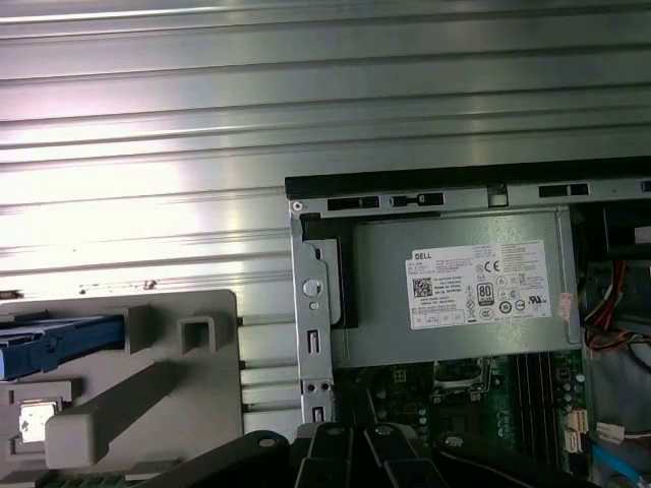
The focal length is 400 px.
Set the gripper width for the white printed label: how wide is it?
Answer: 4.1cm
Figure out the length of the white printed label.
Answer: 7.6cm
